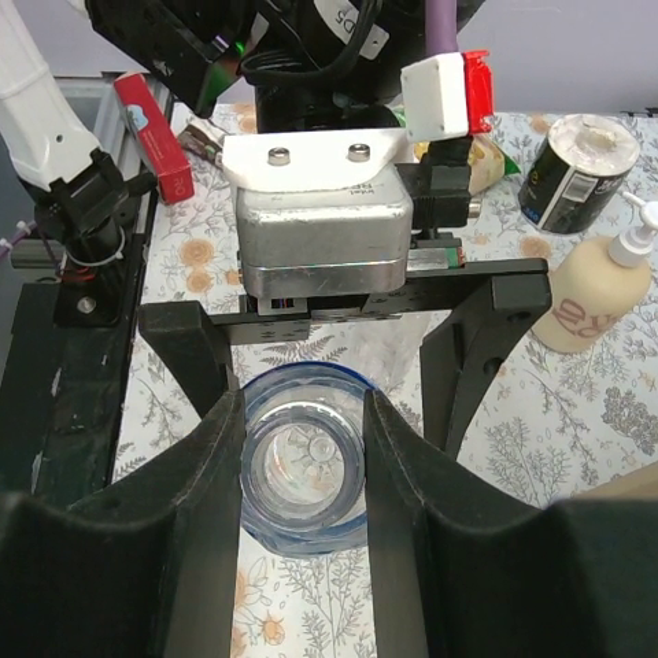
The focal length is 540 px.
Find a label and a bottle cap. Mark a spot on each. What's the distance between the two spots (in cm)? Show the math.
Label: pixel (342, 19), depth ≈ 17.1 cm
Bottle cap: pixel (631, 247), depth ≈ 46.2 cm
Offset across the image ≈ 26.7 cm
Depth offset = 46.2 − 17.1 = 29.1 cm
Straight-line distance = √(offset across the image² + depth offset²) = √(26.7² + 29.1²) = 39.5 cm
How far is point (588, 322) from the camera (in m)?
0.522
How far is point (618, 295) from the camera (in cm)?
48.4
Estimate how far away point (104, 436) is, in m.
0.522
